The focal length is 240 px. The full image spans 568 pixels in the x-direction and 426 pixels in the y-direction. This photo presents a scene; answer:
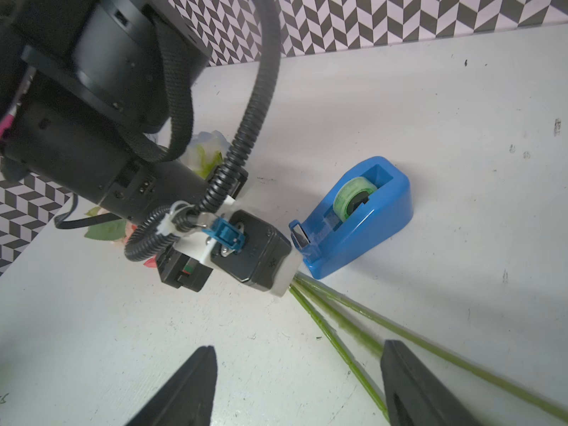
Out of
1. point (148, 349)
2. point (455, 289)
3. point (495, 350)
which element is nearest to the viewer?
point (495, 350)

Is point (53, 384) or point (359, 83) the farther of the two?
point (359, 83)

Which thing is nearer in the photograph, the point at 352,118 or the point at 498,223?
the point at 498,223

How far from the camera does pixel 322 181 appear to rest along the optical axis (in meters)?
0.295

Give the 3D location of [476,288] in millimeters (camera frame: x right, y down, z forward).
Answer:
(147, 54, 191)

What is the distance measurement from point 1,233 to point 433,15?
873 mm

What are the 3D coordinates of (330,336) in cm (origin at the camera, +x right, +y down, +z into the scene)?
(3.9, 9.9, 20.5)

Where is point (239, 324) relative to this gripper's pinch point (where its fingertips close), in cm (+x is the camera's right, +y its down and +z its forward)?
(-4.5, 5.2, 14.2)

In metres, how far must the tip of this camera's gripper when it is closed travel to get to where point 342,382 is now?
0.124

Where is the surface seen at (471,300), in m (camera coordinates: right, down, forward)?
(0.141, 0.062, 0.188)

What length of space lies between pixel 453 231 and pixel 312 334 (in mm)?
149

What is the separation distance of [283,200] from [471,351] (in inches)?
8.24

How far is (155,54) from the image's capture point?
0.113 meters

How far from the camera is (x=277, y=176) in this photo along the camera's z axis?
1.061ft

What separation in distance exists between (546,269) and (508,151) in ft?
0.371

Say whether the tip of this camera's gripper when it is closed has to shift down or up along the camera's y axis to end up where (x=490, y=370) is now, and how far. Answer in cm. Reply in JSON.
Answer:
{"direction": "down", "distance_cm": 4.6}

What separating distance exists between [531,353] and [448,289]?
0.054 m

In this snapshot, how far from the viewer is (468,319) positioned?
0.182 meters

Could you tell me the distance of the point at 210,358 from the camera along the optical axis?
0.280 ft

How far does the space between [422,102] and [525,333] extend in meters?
0.253

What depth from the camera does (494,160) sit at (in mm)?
241

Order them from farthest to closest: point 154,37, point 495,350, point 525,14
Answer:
1. point 525,14
2. point 495,350
3. point 154,37

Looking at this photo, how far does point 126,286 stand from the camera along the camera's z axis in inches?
12.21

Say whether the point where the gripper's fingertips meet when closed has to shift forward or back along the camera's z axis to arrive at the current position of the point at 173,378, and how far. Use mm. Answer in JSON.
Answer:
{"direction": "back", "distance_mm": 23}

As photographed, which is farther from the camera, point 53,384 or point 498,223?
point 53,384

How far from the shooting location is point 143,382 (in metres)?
0.235

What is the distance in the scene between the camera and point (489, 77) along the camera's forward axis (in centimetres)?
30.0
